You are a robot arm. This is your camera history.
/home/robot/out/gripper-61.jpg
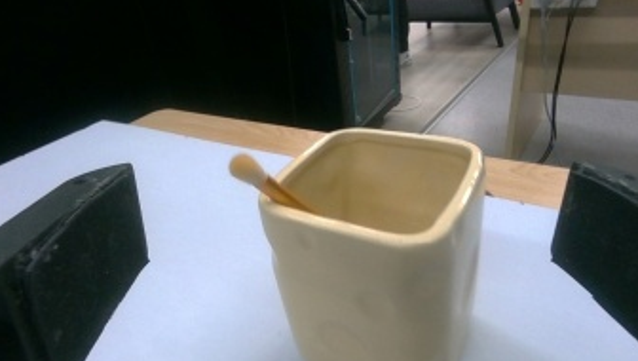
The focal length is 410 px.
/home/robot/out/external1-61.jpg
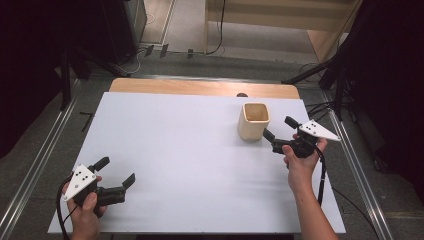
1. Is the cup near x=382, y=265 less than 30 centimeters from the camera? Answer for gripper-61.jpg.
Yes
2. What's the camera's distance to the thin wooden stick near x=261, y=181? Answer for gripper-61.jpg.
16.6 centimeters
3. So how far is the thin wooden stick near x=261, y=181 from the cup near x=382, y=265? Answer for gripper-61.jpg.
5.8 centimeters
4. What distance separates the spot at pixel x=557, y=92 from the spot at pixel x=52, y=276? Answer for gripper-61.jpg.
155.8 centimeters
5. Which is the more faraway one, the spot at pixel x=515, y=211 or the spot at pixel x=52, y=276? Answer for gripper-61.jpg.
The spot at pixel x=515, y=211
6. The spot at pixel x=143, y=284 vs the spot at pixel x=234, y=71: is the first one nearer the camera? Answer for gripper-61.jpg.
Yes
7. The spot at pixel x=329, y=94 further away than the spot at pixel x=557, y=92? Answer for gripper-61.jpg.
Yes
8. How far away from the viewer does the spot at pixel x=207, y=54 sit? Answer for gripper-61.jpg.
140.1 centimeters
